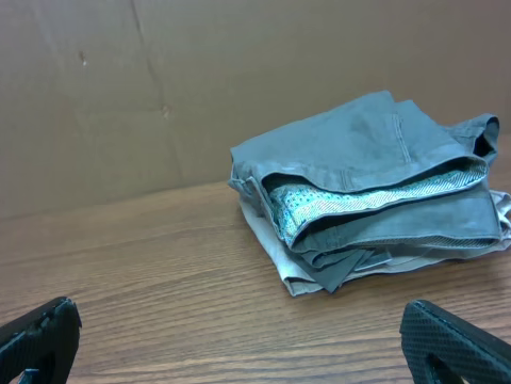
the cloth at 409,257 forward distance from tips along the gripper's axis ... 20.4 cm.
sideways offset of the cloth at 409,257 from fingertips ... Right by 16.2 cm.
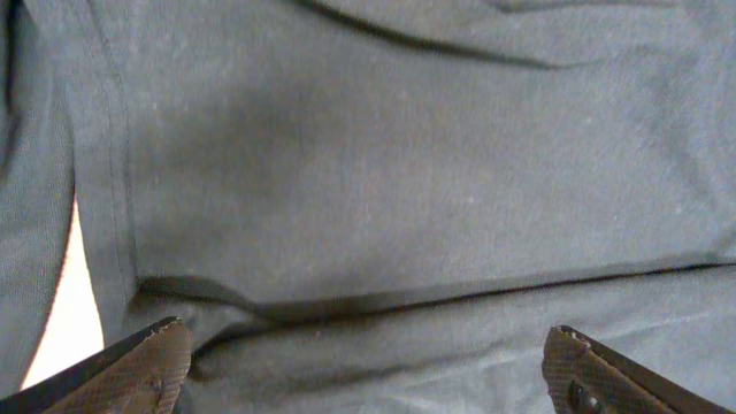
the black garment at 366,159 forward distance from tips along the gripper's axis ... 9.8 cm.
